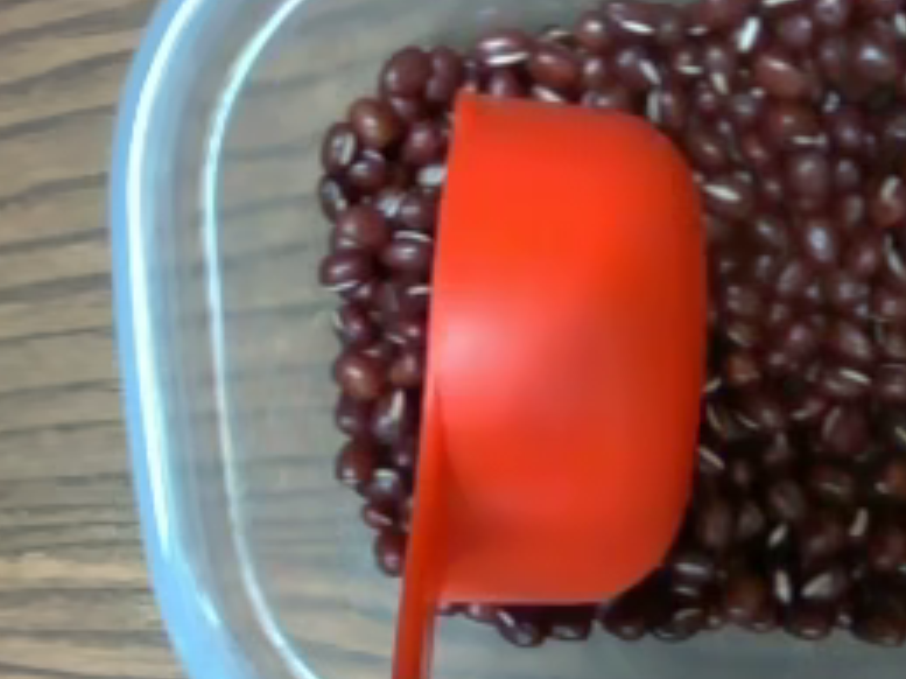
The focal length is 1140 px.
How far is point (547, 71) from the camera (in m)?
0.16
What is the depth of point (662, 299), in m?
0.12
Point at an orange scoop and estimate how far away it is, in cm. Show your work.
Pixel: (568, 253)
Edges: (420, 430), (692, 458)
Apparent span = sqrt((692 - 420)**2 + (458 - 430)**2) = 273 px
Real span ~ 3.0 cm
Distance from the camera = focal length * real span / apparent span = 1140 * 3.0 / 273 = 12.5 cm
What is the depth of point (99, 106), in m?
0.21
